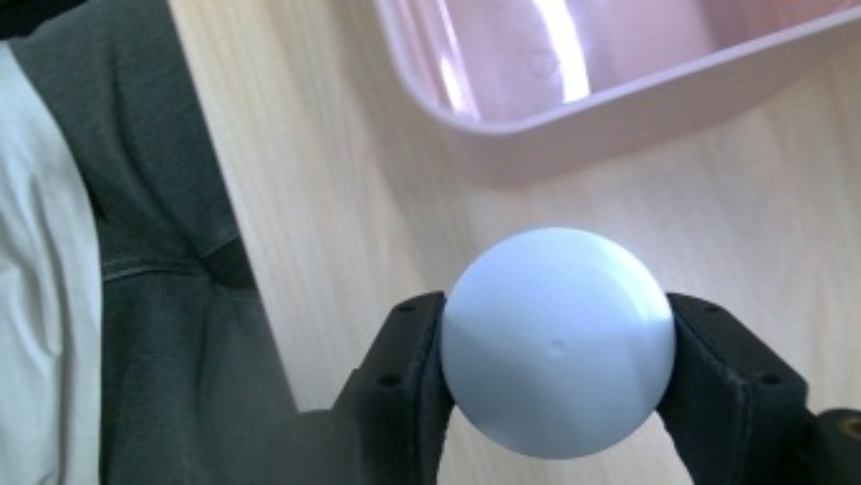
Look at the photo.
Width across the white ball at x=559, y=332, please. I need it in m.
0.038 m, roughly.
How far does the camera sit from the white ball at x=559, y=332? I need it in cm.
Approximately 8.8 cm.
